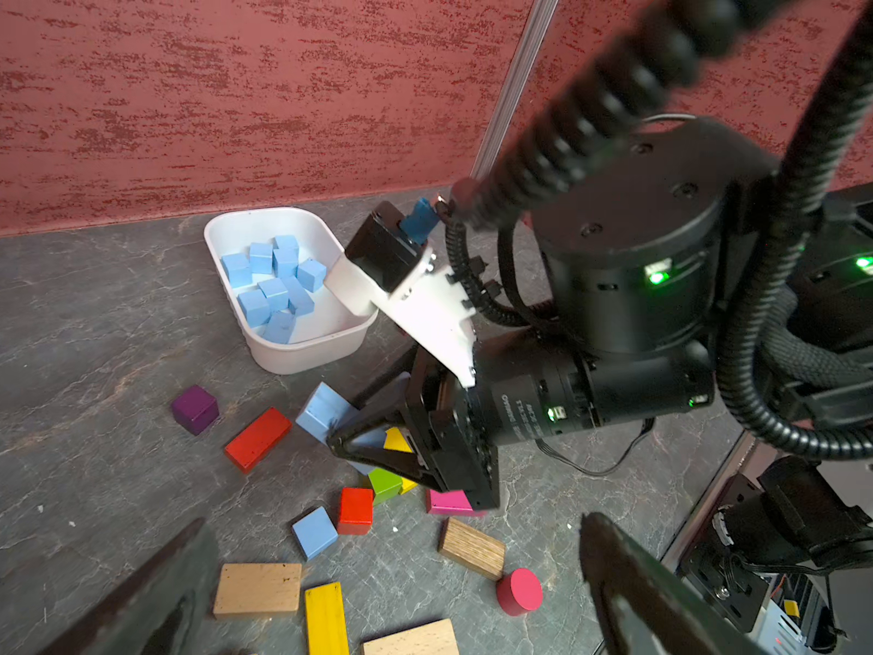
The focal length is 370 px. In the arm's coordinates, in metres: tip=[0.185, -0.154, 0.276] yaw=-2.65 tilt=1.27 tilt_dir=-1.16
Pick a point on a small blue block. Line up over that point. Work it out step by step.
Small blue block: at (316, 533)
Where the gripper would land: below the picture
Error right in the picture: about -0.011 m
Error up in the picture: about 0.079 m
Picture right, in the arm's axes = (cos(yaw), sin(yaw)) = (cos(-2.65), sin(-2.65)) = (-0.882, -0.472)
Picture up, in the arm's axes = (-sin(yaw), cos(yaw)) = (0.472, -0.882)
Move = error right * picture right + error up * picture up = -0.011 * (-0.882, -0.472) + 0.079 * (0.472, -0.882) = (0.047, -0.064) m
New position = tip + move = (0.185, -0.154) + (0.047, -0.064) = (0.232, -0.218) m
Length of the move = sqrt(0.047^2 + (-0.064)^2) = 0.079 m
Lined up before moving (within 0.02 m)? 0.079 >= 0.02, so no
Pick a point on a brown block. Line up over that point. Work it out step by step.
Brown block: at (476, 551)
Where the gripper would land: below the picture
Error right in the picture: about 0.139 m
Error up in the picture: about 0.074 m
Picture right, in the arm's axes = (cos(yaw), sin(yaw)) = (cos(-2.65), sin(-2.65)) = (-0.882, -0.472)
Picture up, in the arm's axes = (-sin(yaw), cos(yaw)) = (0.472, -0.882)
Move = error right * picture right + error up * picture up = 0.139 * (-0.882, -0.472) + 0.074 * (0.472, -0.882) = (-0.088, -0.131) m
New position = tip + move = (0.185, -0.154) + (-0.088, -0.131) = (0.097, -0.285) m
Length of the move = sqrt((-0.088)^2 + (-0.131)^2) = 0.158 m
Lined up before moving (within 0.02 m)? 0.158 >= 0.02, so no
